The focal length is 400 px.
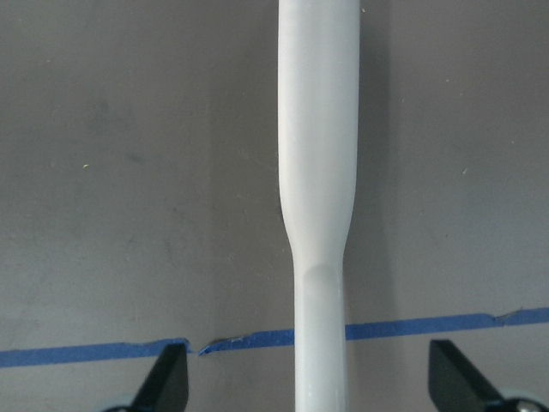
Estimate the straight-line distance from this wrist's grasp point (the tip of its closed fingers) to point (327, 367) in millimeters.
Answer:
22

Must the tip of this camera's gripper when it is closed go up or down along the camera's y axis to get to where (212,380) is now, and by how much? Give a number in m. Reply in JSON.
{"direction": "down", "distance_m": 0.049}

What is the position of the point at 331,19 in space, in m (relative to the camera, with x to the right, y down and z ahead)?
(0.026, -0.089, 0.189)

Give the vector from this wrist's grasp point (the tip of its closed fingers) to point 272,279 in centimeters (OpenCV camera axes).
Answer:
(-1.4, -1.4, 8.3)

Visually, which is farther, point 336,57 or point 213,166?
point 213,166

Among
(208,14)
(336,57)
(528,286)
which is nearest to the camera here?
(336,57)

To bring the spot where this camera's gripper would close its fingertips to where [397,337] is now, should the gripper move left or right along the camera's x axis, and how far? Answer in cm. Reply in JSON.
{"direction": "right", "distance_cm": 6.4}

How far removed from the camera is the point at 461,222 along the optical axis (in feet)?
0.82

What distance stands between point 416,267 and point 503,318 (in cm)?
6.7

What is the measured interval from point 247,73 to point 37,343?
20.5 centimetres

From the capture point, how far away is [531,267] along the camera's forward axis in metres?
0.25

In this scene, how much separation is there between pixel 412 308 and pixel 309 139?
134 millimetres

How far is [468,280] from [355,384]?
0.318ft

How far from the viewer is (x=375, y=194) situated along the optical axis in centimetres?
24.5

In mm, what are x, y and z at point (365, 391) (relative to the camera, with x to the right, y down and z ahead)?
(57, 116, 251)

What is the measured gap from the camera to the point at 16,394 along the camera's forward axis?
23.8cm

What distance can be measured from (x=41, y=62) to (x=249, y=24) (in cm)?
12.2

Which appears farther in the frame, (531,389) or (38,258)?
(531,389)

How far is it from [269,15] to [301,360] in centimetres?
19.0

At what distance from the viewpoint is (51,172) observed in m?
0.23

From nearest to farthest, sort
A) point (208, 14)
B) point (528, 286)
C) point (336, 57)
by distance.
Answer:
1. point (336, 57)
2. point (208, 14)
3. point (528, 286)

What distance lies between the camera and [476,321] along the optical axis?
253mm

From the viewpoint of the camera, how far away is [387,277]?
0.813 feet

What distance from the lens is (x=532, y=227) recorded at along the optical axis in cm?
25.2

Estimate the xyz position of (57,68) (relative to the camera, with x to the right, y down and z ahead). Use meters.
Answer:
(-0.126, -0.080, 0.229)

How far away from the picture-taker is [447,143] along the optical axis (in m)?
0.25
